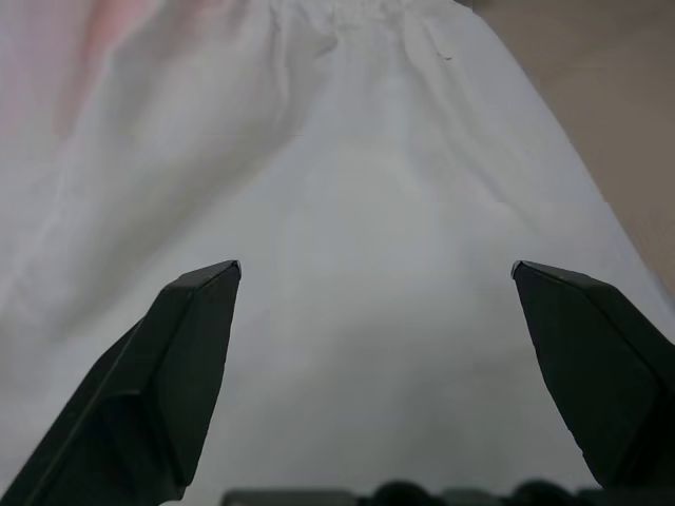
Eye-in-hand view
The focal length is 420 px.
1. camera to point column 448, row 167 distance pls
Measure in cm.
19.0cm
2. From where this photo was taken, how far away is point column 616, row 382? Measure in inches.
2.7in
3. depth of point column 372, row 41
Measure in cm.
25.1cm
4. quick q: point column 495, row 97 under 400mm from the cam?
yes
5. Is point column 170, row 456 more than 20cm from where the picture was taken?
no
